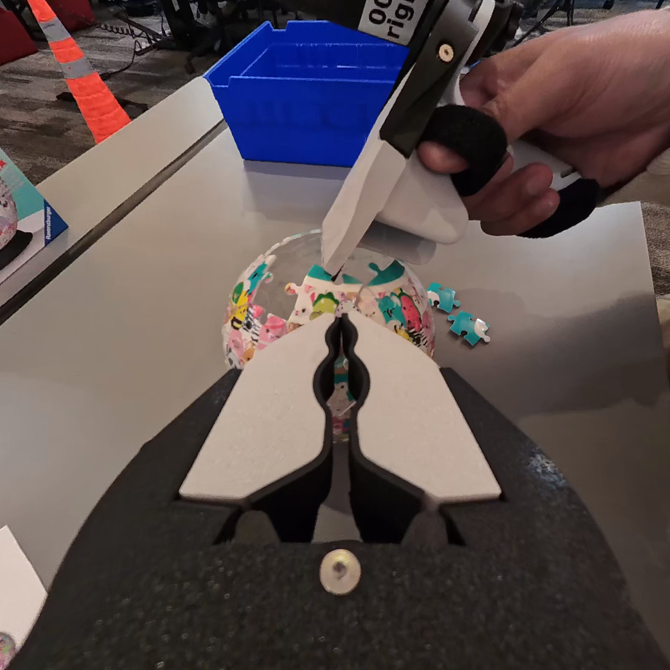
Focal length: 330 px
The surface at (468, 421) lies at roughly 7.7 cm from the camera.
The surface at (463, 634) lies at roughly 4.2 cm from the camera.
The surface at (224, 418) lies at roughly 8.0 cm from the camera.
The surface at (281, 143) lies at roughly 44.9 cm from the camera.
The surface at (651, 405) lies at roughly 23.7 cm from the camera.
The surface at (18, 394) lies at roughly 29.2 cm from the camera.
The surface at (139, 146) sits 53.8 cm from the camera.
